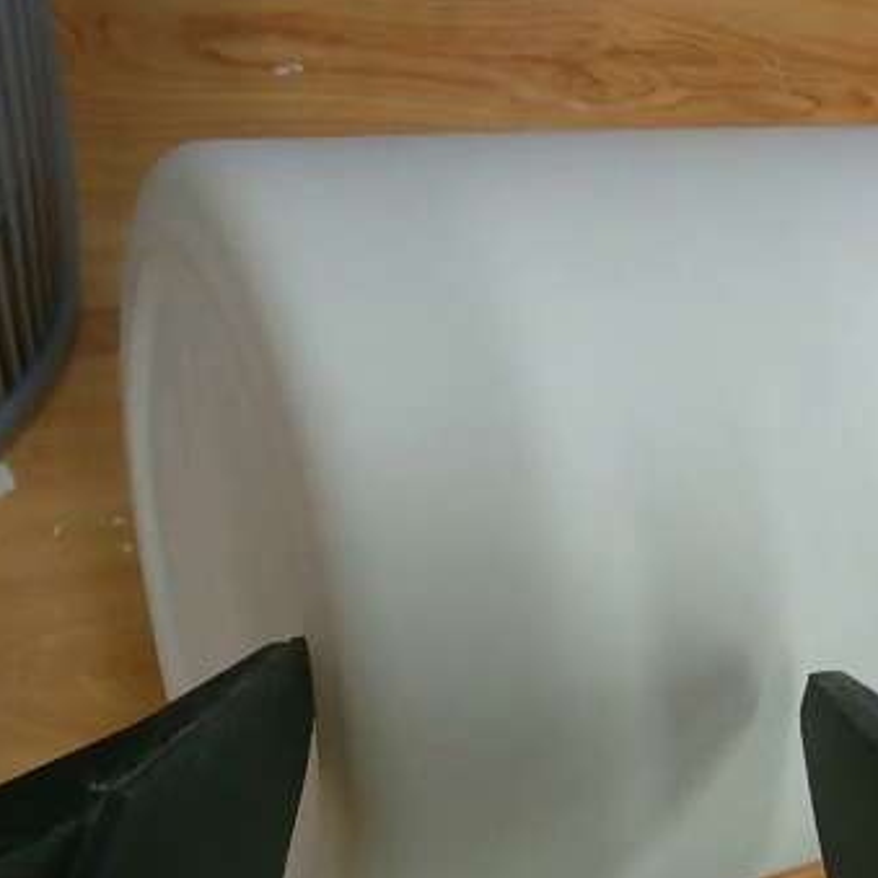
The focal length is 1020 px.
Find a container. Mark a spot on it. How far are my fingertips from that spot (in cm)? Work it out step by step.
Where the fingertips would meet: at (562, 687), depth ~ 14.9 cm
Container: at (599, 436), depth ~ 14.7 cm
Ahead = object depth - fingertip depth = 14.7 - 14.9 = -0.2 cm
Right of the fingertips ~ 0.5 cm
Down from the fingertips ~ -3.6 cm
Total distance = sqrt(ahead**2 + right**2 + down**2) = sqrt((-0.2)**2 + 0.5**2 + (-3.6)**2) = 3.6 cm
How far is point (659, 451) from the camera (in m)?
0.150
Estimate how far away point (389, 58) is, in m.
0.341
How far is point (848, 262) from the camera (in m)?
0.177
